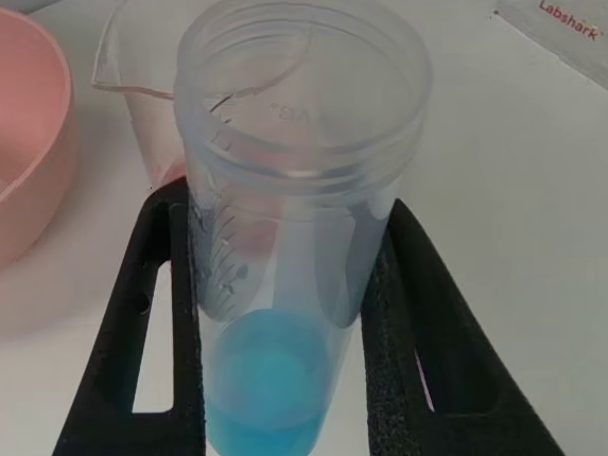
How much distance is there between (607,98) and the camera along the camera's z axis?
37.6cm

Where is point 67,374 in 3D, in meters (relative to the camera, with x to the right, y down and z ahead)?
(-0.102, 0.064, 0.285)

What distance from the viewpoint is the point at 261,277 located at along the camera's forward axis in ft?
0.345

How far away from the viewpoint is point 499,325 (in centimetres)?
30.1

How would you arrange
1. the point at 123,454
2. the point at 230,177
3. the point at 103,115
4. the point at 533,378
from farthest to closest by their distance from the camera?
1. the point at 103,115
2. the point at 533,378
3. the point at 230,177
4. the point at 123,454

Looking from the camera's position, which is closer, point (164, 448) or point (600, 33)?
point (164, 448)

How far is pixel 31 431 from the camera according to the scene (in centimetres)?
27.0

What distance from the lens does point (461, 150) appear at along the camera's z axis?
0.356 meters

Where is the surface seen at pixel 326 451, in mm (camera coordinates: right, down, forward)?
(8, 86, 269)

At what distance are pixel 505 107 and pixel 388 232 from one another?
0.282m

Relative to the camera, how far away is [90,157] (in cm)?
35.3

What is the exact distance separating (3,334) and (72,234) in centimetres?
5.9

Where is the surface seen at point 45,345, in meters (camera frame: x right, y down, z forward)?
(-0.116, 0.052, 0.293)

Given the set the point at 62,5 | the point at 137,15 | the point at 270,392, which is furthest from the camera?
the point at 62,5

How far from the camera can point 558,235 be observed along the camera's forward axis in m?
0.327

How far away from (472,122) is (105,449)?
1.057 ft

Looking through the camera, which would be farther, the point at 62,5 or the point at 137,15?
the point at 62,5

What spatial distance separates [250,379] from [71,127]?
0.189 m

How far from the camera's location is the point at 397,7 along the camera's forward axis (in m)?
0.419

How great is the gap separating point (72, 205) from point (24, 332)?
7.2 cm

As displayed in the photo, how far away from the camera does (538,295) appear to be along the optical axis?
1.014 ft

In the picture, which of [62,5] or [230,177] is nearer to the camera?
[230,177]
